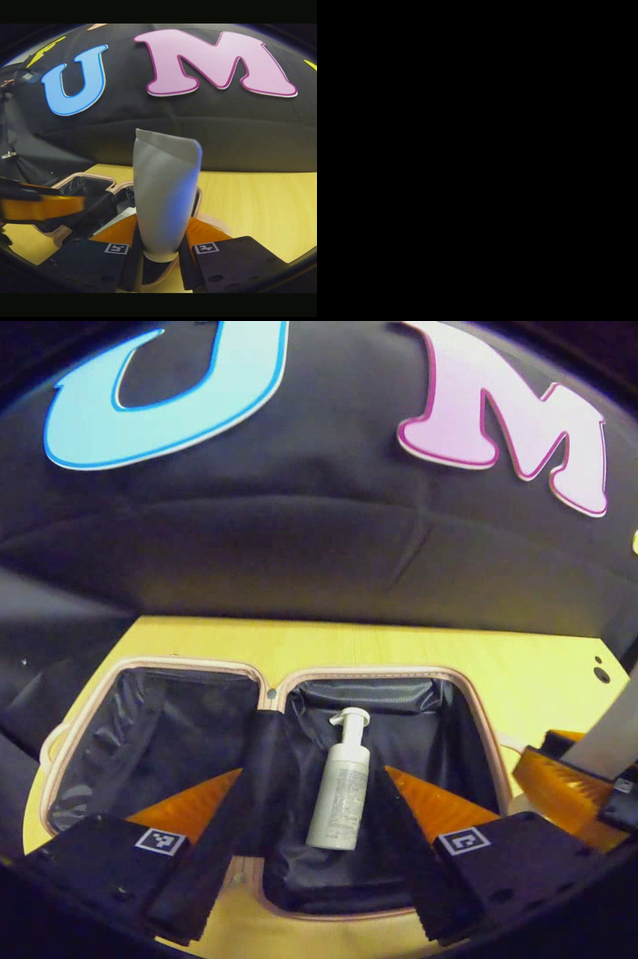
> In three-dimensional space, how far apart are the spot at pixel 363,843 and the table at 421,644?
I'd say 371 mm.
> Farther one, the spot at pixel 363,843 or the table at 421,644?
That's the table at 421,644.
> Say the depth of the spot at pixel 340,479.
Close to 250 mm.
> Let me know the depth of the spot at pixel 209,486.
Close to 248 mm.
> Of the spot at pixel 206,654 and the spot at pixel 272,522, which has the smaller depth?
Going with the spot at pixel 272,522.
> What distance separates the spot at pixel 254,548 from the camera?
Approximately 333 mm.
> I'm wondering how far the spot at pixel 272,522 is from the spot at pixel 209,486.
About 88 mm, straight-line.
> Estimate the camera's range to the spot at pixel 150,542.
Maybe 309 mm.
